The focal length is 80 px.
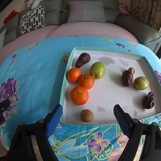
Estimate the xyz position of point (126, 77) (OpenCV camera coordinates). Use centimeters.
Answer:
(11.7, -0.8, 16.9)

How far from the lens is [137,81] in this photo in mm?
159

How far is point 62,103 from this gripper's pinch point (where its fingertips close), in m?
0.05

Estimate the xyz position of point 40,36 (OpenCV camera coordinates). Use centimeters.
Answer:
(-34.4, -36.8, 49.1)

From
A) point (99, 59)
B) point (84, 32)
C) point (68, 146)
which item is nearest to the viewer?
point (68, 146)

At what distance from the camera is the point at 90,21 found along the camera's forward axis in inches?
23.46

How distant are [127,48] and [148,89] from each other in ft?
0.77

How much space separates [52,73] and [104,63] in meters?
0.17

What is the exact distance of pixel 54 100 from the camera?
0.17m

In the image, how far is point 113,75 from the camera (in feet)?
0.68

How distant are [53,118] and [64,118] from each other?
80 millimetres

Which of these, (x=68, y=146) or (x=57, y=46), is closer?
(x=68, y=146)

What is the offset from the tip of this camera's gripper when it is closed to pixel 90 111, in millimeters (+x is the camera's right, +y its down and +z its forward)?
(5, 15, 9)

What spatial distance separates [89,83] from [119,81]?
9.2 cm

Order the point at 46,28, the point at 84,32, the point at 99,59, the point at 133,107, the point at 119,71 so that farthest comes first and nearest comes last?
the point at 46,28 > the point at 84,32 > the point at 99,59 > the point at 119,71 > the point at 133,107

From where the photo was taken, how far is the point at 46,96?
17.8 centimetres

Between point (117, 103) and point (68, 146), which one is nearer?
point (68, 146)

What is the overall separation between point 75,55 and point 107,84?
0.513 feet

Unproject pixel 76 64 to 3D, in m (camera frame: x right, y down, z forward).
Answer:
(-0.013, -0.046, 0.216)

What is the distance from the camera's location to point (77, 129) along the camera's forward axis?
0.13 m

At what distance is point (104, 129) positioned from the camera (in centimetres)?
12.8

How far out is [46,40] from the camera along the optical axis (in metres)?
0.37

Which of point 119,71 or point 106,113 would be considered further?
point 119,71

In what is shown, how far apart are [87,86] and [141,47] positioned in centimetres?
48.3

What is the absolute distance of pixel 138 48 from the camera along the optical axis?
0.33 metres

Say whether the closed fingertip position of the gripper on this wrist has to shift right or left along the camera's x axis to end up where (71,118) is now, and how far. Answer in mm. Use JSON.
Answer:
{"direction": "left", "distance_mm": 33}

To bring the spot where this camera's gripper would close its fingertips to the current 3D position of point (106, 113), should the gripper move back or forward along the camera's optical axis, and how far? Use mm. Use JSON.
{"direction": "forward", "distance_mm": 22}
